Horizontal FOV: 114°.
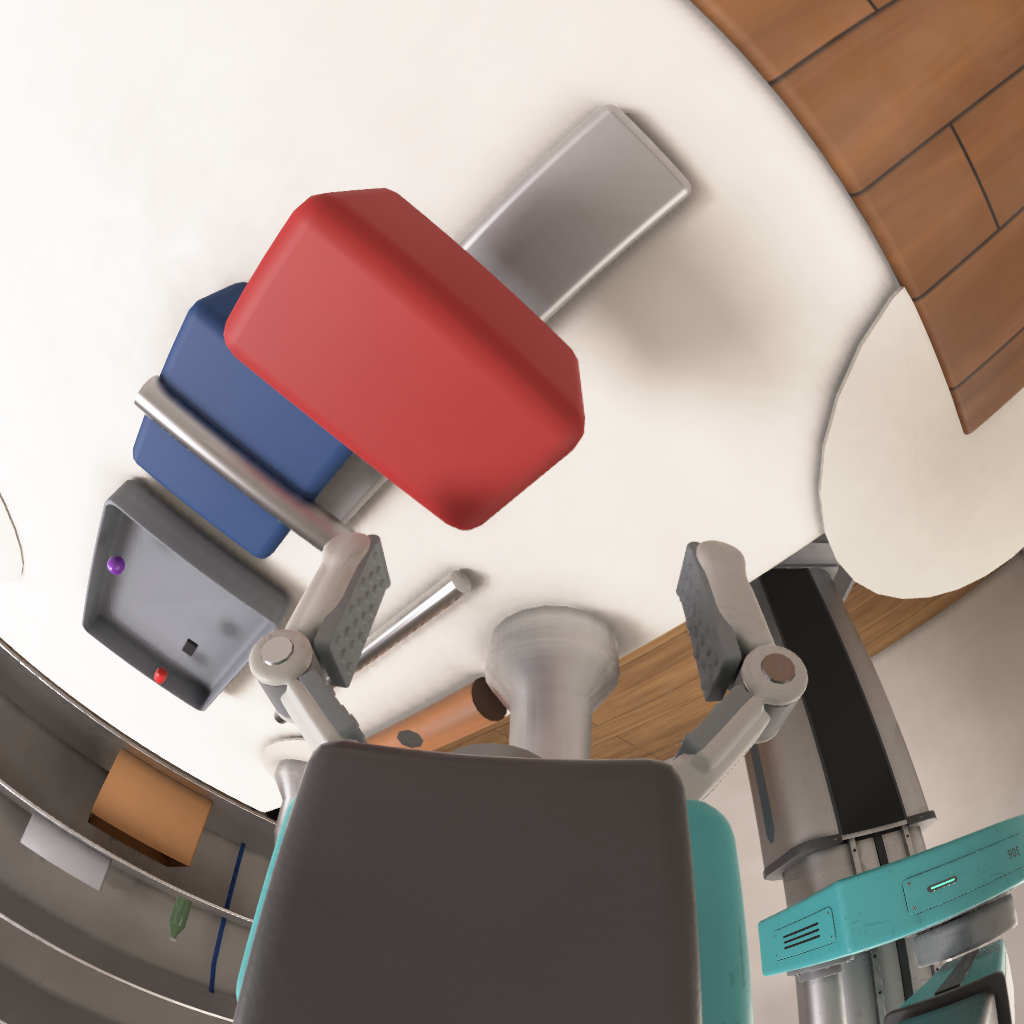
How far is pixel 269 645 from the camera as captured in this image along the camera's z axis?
0.09 metres

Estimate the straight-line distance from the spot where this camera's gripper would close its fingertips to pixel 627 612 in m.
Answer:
0.22

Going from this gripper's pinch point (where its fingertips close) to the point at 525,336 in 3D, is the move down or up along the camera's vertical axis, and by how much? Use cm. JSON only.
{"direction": "up", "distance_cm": 5.6}

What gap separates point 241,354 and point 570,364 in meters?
0.09

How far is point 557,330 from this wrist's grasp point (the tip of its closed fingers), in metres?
0.14

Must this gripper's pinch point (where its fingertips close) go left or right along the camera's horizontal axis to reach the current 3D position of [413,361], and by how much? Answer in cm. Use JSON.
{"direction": "left", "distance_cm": 2.7}

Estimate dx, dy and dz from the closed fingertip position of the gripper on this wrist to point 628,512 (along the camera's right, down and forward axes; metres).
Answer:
(0.059, -0.011, 0.157)

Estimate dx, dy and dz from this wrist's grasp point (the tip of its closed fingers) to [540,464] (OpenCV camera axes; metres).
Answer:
(0.002, -0.023, 0.006)

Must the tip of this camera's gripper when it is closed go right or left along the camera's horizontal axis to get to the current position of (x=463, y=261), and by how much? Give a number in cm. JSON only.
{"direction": "left", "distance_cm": 1.8}

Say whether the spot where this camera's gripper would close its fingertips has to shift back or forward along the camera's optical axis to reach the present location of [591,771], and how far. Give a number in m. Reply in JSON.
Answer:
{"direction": "back", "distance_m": 0.083}

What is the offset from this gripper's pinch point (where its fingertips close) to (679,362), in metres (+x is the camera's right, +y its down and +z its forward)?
(0.073, -0.081, 0.105)

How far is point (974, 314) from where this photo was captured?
0.566ft

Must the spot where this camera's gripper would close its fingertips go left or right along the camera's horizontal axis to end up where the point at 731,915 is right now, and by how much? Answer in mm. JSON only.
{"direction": "right", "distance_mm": 19}

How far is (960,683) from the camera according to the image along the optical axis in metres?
1.28

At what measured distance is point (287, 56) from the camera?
147 millimetres

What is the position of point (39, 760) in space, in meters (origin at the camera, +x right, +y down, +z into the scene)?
(-2.341, 1.231, 1.568)

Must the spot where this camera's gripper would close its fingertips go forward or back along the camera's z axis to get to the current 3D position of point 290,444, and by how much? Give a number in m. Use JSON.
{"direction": "forward", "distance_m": 0.090}

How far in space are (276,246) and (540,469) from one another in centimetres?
8.3

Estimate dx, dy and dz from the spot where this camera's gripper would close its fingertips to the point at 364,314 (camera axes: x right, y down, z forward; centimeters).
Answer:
(-3.7, -5.5, -1.5)

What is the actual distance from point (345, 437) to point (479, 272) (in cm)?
6.0
